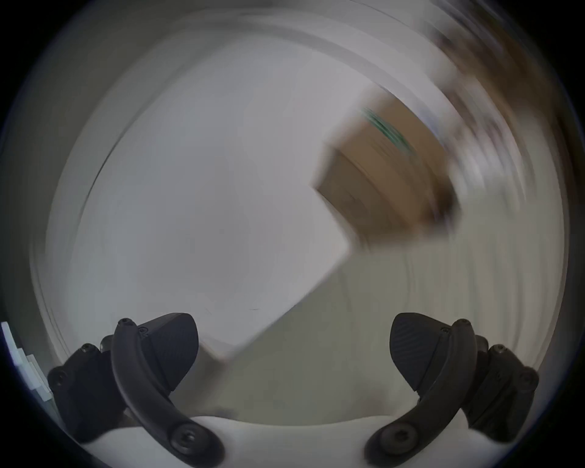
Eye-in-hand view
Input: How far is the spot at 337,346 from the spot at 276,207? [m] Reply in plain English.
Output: In the real scene, the spot at 337,346 and the spot at 276,207 are separated by 0.972 m, point to point.
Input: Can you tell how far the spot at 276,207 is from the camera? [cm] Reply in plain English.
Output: Relative to the camera, the spot at 276,207 sits at a depth of 121.1 cm.
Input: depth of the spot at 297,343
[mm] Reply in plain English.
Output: Looking through the camera, the spot at 297,343 is about 565 mm away.
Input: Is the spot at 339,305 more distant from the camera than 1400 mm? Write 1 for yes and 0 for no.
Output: 0
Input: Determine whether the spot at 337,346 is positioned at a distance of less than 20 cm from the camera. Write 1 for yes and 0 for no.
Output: 0
